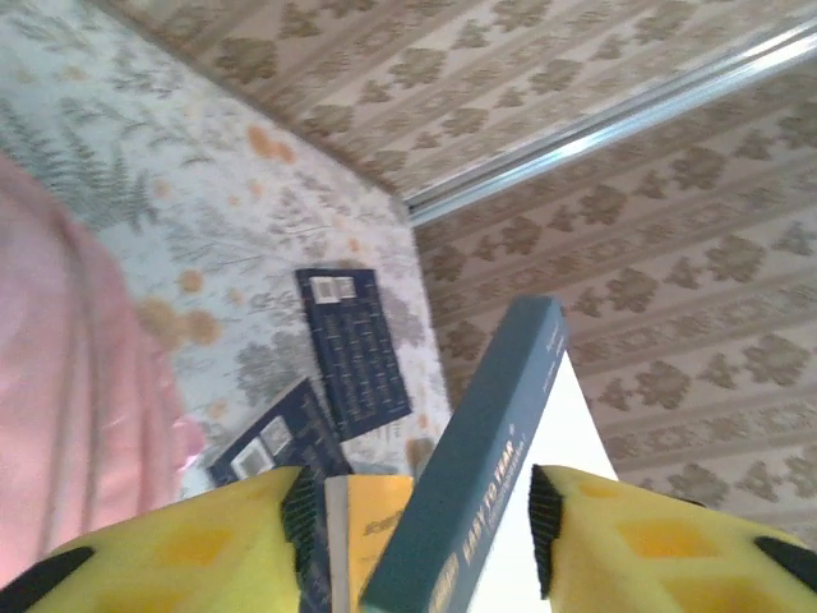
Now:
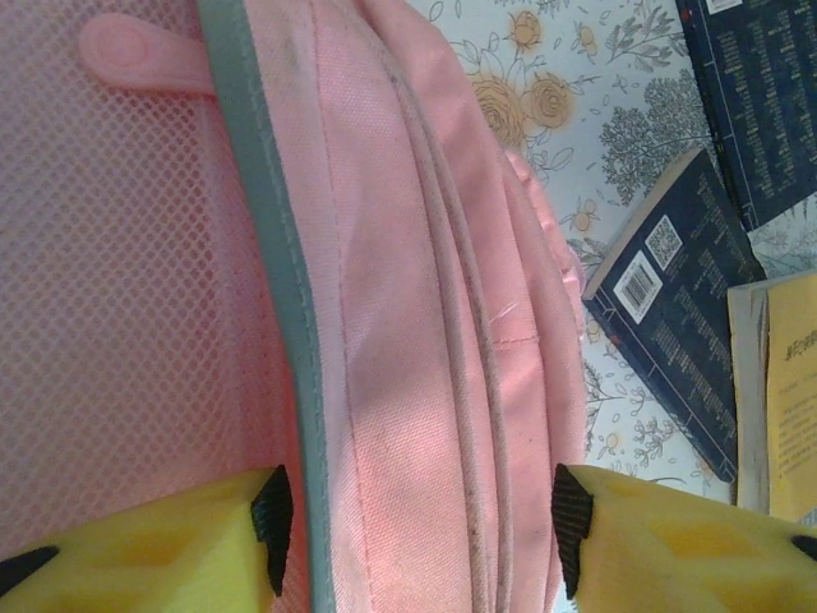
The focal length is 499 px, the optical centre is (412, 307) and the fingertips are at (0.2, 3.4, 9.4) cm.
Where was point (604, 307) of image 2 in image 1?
[221, 474]
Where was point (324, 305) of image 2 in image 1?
out of view
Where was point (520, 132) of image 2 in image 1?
[173, 341]
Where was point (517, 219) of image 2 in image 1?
[142, 374]
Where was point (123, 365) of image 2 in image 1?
out of view
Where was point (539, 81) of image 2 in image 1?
[194, 313]
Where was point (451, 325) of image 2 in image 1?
[68, 415]
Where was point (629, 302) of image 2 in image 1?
[243, 473]
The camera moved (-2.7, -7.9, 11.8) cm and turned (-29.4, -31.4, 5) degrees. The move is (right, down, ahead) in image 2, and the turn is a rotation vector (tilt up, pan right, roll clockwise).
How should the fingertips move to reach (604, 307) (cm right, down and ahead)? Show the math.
In image 1: (221, 474)
Lens distortion: small
Without the rotation = (221, 474) rotated by (29.4, 31.4, -5) degrees = (514, 206)
Shift in y = 206 - 307 = -101 px
Pixels from centre = 206 - 307 = -101 px
Depth = (focal length * move down - pixels from centre * move ahead) / shift = (499 * (-7.9) - (-101) * 11.8) / (-101) = (-3942.1 - (-1191.8)) / (-101) = -2750.3 / (-101) = 27.2 cm
Right of the camera = (x - centre x) * depth / focal length = (604 - 412) * 27.2 / 499 = 10.5 cm
Down from the camera = (y - centre y) * depth / focal length = (307 - 307) * 27.2 / 499 = 0.0 cm
From the fingertips = (right, down, depth) - fingertips = (10.5, 0.0, 27.2) - (0.2, 3.4, 9.4) = (10.3, -3.4, 17.8) cm
Between the fingers? no
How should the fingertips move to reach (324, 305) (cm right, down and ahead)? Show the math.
In image 1: out of view, so can't triangulate
Depth by eye ~ 10.1 cm
Right of the camera = (x - centre x) * depth / focal length = (324 - 412) * 10.1 / 499 = -1.8 cm
Down from the camera = (y - centre y) * depth / focal length = (305 - 307) * 10.1 / 499 = 0.0 cm
From the fingertips = (right, down, depth) - fingertips = (-1.8, 0.0, 10.1) - (0.2, 3.4, 9.4) = (-2.0, -3.4, 0.7) cm
Between the fingers? no
